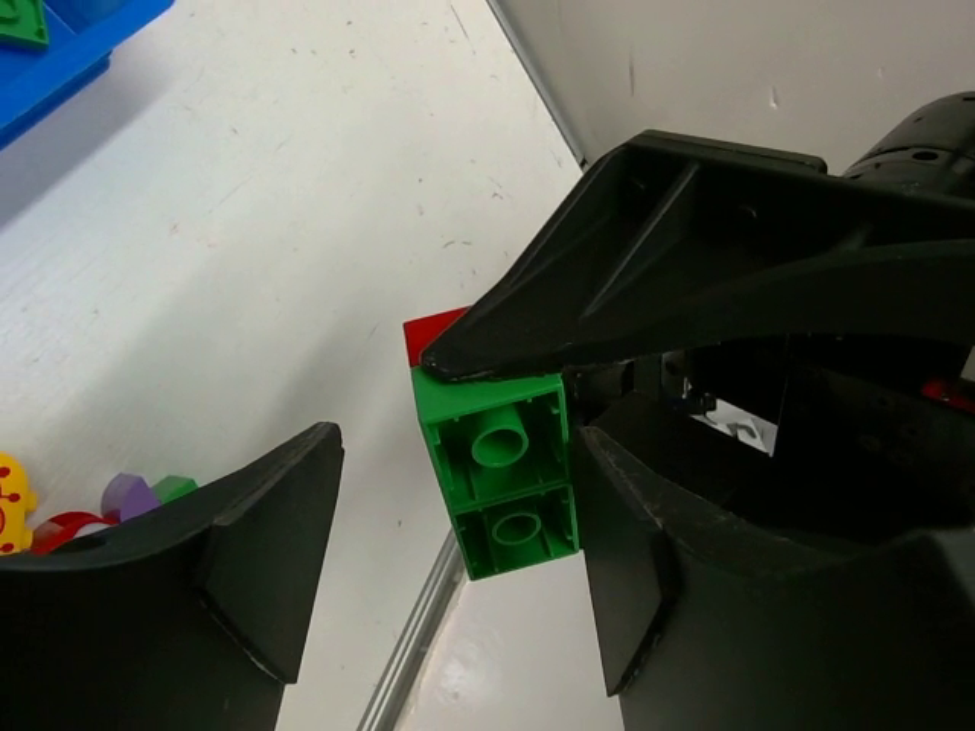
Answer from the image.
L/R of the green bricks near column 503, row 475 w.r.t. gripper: Right.
